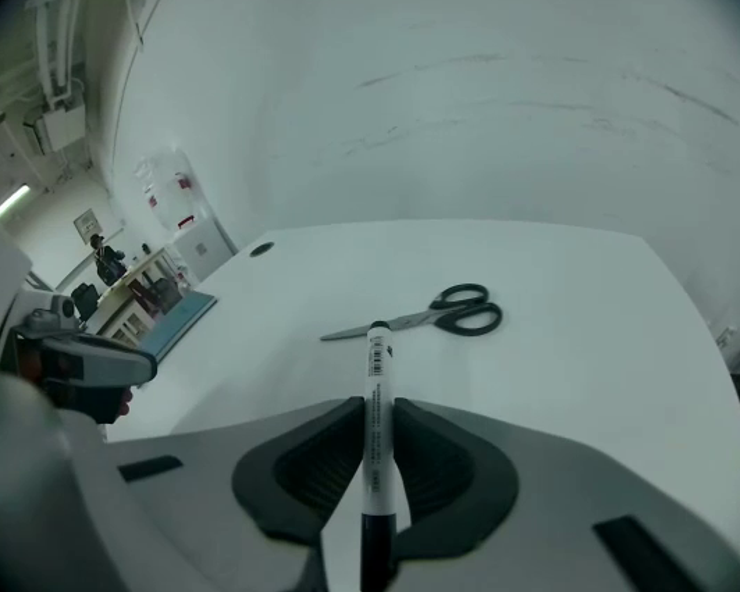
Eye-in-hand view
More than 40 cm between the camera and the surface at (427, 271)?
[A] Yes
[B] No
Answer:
[B] No
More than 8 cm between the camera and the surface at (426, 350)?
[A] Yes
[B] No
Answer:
[A] Yes
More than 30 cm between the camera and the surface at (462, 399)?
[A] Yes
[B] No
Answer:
[B] No
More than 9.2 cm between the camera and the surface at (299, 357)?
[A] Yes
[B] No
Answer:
[A] Yes
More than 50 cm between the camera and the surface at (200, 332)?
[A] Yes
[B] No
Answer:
[B] No
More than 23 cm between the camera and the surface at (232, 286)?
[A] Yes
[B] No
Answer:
[A] Yes
